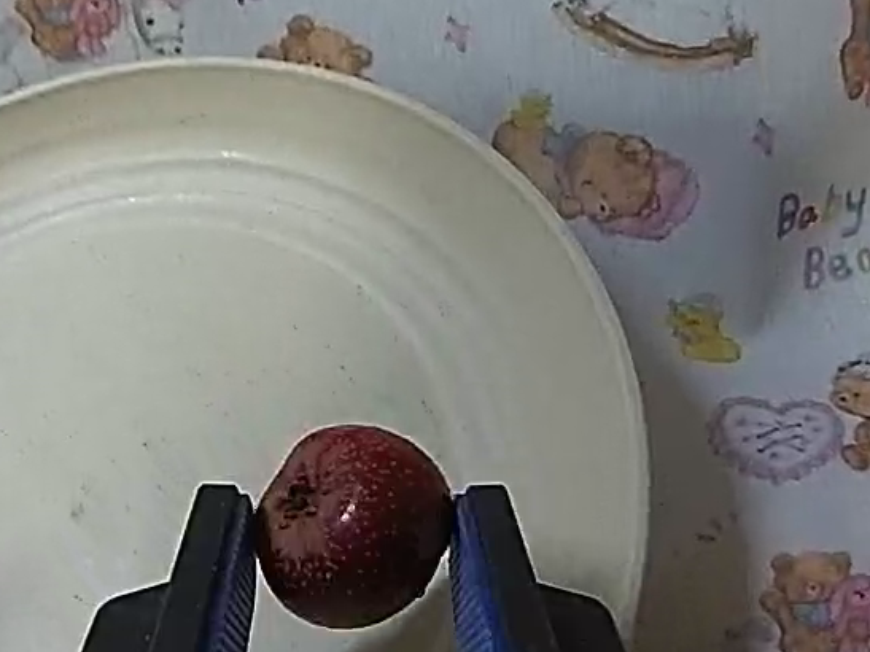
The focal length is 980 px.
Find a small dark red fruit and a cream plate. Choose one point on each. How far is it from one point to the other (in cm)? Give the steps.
Small dark red fruit: at (353, 527), depth: about 11.1 cm
Cream plate: at (35, 240), depth: about 20.9 cm
Gap in the image plane: about 7.9 cm
Depth gap = 20.9 - 11.1 = 9.8 cm
Straight-line distance = sqrt(gap in the image plane^2 + depth gap^2) = sqrt(7.9^2 + 9.8^2) = 12.6 cm
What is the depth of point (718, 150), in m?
0.20
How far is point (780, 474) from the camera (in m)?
0.17
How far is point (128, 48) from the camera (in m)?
0.21
